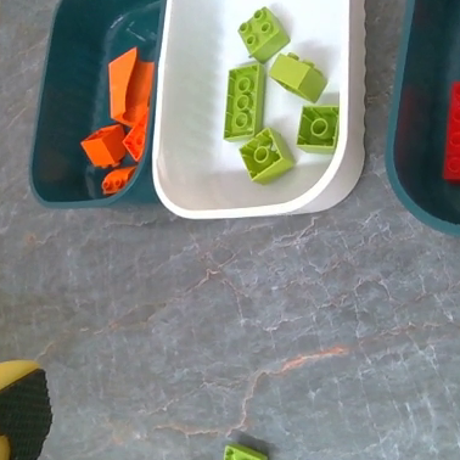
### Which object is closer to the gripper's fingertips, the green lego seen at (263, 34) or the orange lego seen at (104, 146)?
The green lego.

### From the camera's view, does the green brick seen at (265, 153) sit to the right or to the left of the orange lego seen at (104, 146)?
Right.

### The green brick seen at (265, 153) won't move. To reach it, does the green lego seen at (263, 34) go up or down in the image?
Down.

